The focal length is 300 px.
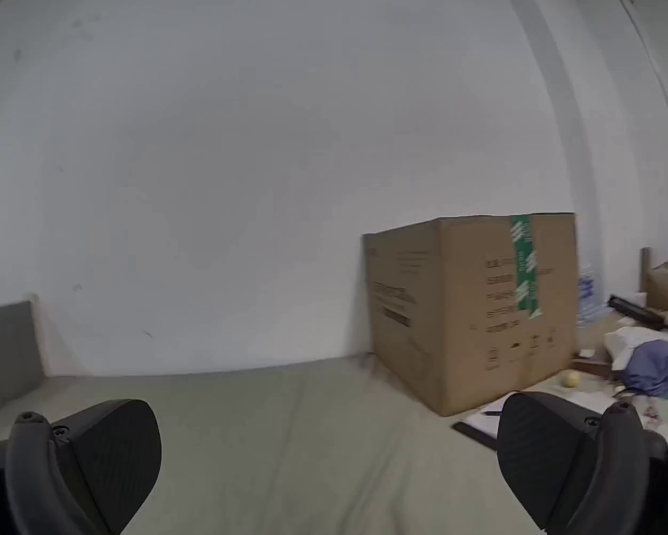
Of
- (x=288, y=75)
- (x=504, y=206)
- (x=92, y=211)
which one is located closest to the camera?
(x=92, y=211)

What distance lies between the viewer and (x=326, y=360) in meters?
1.184

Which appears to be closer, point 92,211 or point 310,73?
point 92,211

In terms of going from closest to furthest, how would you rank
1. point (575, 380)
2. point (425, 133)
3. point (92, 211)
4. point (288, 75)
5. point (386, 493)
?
point (386, 493), point (575, 380), point (92, 211), point (288, 75), point (425, 133)

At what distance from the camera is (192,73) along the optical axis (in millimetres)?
1053

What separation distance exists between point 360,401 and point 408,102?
1.300 meters

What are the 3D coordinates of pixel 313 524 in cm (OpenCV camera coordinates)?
(-2.9, 41.1, 37.6)

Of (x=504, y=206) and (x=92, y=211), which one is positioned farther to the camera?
(x=504, y=206)

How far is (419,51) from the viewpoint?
130.0 centimetres

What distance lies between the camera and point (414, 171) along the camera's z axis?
4.351ft

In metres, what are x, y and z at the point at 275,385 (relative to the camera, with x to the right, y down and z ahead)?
(-0.196, 0.400, 0.967)

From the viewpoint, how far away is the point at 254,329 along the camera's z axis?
1.175 metres

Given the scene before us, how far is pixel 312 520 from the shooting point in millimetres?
385

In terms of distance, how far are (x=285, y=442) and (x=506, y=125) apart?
1856 millimetres

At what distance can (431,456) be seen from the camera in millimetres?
524

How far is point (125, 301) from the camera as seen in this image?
1032mm

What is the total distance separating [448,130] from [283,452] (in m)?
1.505

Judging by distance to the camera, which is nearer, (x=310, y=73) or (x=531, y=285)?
(x=531, y=285)

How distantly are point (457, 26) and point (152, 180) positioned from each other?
1855 mm

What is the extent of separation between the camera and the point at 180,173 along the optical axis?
3.528 ft

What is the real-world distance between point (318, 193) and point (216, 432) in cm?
94.6

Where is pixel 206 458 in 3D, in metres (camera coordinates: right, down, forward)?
(-0.277, 0.425, 0.551)

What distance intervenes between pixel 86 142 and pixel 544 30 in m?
2.867
